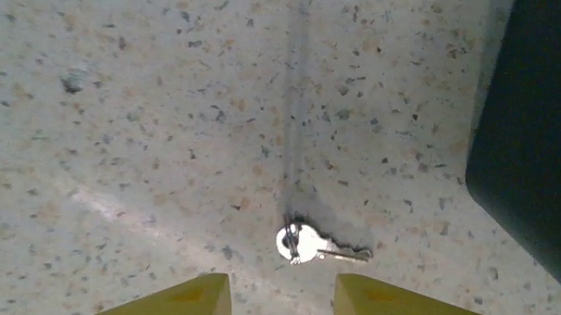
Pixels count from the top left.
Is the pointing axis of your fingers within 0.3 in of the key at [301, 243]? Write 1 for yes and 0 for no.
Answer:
0
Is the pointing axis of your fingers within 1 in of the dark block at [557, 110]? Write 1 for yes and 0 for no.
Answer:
0
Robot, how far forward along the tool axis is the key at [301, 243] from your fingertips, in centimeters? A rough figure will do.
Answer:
4 cm.
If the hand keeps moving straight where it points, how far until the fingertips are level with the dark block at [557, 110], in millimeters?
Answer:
10 mm along the approach axis.
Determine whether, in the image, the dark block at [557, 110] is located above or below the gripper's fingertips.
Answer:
In the image, the dark block at [557, 110] is above the gripper's fingertips.
